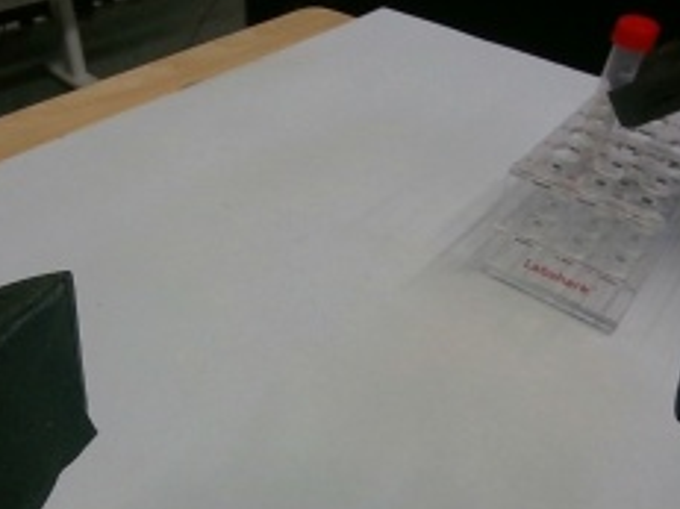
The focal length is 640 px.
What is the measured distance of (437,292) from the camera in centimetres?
36.2

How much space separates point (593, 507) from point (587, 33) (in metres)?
0.951

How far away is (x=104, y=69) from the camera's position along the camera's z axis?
76.76 inches

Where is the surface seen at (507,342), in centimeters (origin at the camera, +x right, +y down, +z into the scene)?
(8.7, 4.6, 33.6)

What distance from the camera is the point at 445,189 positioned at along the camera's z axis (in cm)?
44.4

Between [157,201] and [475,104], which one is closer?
[157,201]

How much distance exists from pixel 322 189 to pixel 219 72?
24.0cm

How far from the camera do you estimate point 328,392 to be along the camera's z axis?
30.2 cm

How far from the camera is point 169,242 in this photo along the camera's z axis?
0.381 metres

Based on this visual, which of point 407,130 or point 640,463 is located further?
point 407,130

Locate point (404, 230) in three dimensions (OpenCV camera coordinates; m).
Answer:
(0.040, -0.015, 0.406)

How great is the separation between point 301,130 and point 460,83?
0.167 m

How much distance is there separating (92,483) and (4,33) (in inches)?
89.19

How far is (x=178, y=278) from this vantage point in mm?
359

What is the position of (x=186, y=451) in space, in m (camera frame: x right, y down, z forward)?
(-0.067, 0.086, 0.273)

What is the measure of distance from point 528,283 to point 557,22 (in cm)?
85.2

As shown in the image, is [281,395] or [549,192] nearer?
[281,395]

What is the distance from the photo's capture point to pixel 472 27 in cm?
119.6

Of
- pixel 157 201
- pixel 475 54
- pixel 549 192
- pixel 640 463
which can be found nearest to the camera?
pixel 640 463

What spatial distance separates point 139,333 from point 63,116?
0.941 ft

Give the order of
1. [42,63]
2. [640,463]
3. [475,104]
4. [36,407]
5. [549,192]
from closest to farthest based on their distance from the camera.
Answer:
[36,407], [640,463], [549,192], [475,104], [42,63]

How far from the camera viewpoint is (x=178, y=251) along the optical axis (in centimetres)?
37.5

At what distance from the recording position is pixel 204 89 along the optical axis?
21.22 inches
